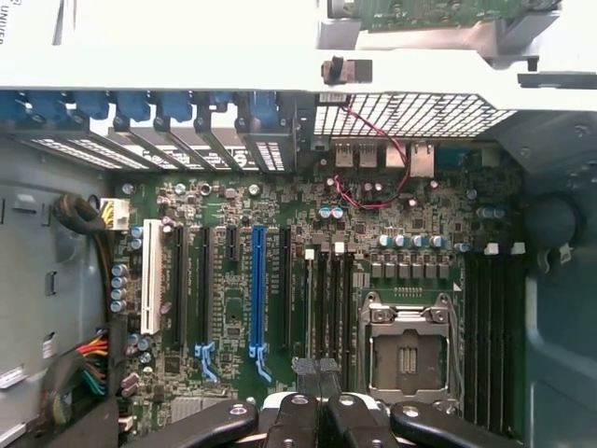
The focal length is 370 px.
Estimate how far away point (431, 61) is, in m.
0.14
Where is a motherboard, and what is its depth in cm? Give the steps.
Location: (256, 271)
Edges: (112, 306), (466, 275)
Size in pixels = √((466 − 112)² + (306 − 275)²) = 355 px
Physical size ≈ 27.4 cm
Depth = focal length × physical size / size in pixels = 370 × 27.4 / 355 = 28.6 cm
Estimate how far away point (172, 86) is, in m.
0.14
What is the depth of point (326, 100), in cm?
15.6
